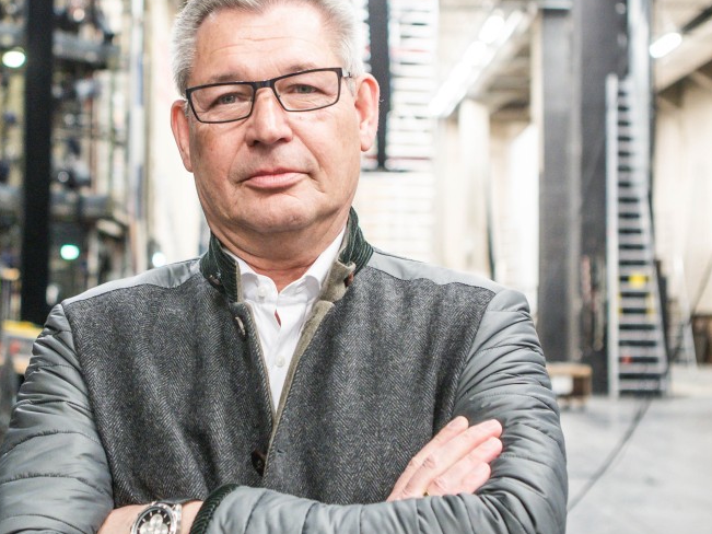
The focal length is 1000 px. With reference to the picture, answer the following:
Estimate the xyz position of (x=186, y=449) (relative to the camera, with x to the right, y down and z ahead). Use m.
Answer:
(-0.22, 0.23, 1.27)

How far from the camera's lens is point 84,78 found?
9.19 metres

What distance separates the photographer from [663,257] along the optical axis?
20069 millimetres

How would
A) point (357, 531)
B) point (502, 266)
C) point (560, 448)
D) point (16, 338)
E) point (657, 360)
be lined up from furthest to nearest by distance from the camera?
point (502, 266), point (657, 360), point (16, 338), point (560, 448), point (357, 531)

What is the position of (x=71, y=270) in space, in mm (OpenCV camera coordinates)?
(-2616, 36, 8996)

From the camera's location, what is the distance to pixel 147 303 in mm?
1375

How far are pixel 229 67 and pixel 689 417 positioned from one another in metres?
11.2

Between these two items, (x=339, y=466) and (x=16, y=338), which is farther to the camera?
(x=16, y=338)

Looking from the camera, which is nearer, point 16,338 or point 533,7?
point 16,338

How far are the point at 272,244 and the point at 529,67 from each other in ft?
60.0

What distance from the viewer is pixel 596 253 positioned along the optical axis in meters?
14.2

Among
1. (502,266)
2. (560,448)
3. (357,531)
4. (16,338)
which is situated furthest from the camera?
(502,266)

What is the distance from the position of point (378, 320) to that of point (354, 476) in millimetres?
217

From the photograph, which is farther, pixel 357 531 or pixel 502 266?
pixel 502 266

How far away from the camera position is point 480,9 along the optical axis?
16330 millimetres

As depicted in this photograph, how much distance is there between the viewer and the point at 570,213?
1457cm

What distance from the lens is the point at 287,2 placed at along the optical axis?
1.34m

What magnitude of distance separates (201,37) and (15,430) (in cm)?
59

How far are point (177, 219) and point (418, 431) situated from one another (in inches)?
478

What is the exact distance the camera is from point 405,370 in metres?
1.34

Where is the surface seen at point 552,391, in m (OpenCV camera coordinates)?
(0.26, 0.17, 1.40)

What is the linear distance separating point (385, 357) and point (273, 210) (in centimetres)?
24

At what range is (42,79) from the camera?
8292 millimetres
